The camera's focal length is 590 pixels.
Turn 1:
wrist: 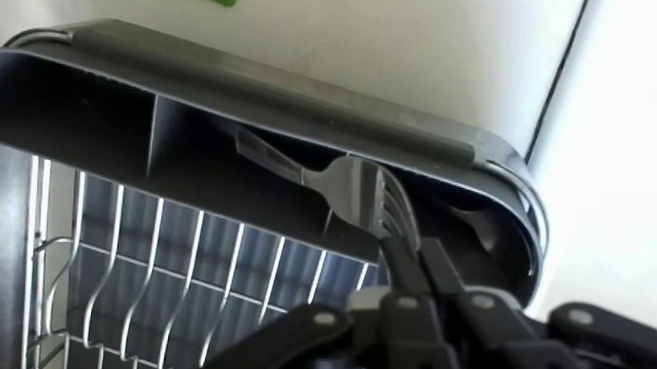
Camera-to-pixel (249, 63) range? 34.9 centimeters.
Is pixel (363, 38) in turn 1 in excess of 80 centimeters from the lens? No.
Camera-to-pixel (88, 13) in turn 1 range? 43.3 centimeters.
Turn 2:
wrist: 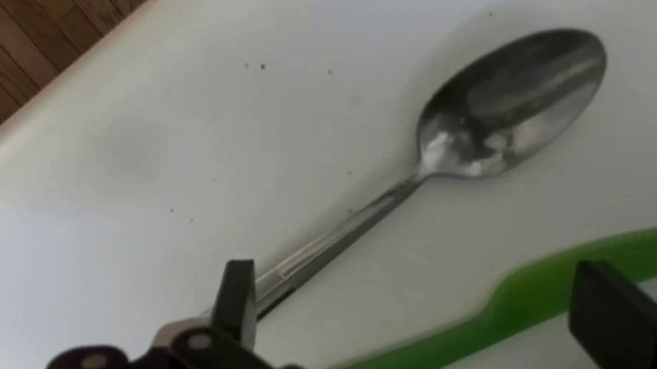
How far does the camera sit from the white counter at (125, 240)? 20.5 centimeters.
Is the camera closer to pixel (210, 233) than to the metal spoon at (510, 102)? No.
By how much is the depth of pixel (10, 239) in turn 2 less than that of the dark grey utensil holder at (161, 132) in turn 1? 9.0 centimeters.
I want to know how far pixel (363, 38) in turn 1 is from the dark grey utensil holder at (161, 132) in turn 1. 16.8 centimeters.
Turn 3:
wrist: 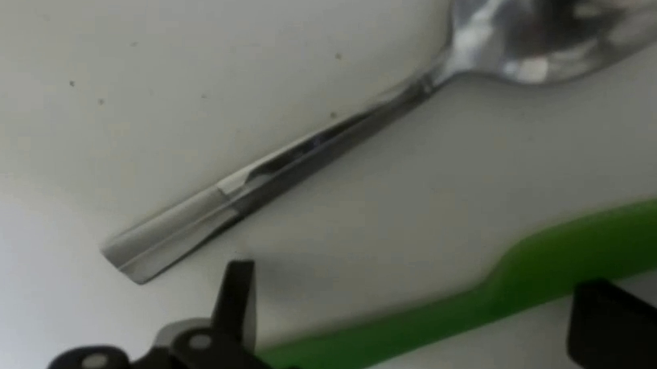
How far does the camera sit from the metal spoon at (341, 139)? 13.7 centimeters.
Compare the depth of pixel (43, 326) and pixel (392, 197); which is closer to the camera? Pixel (392, 197).
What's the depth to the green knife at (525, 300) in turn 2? 20.7 centimeters.
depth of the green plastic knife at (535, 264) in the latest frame 15.0 centimeters.
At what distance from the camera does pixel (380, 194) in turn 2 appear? 19.5 centimeters.
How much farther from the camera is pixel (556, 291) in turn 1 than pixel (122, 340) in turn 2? 42.3 centimeters.
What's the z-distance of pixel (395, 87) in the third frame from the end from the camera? 41.2 centimeters.
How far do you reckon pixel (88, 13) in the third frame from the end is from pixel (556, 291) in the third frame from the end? 53.2 centimeters.
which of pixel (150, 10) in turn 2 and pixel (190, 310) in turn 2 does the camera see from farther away Pixel (190, 310) in turn 2.
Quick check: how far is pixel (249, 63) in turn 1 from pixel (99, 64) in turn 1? 9.2 centimeters.
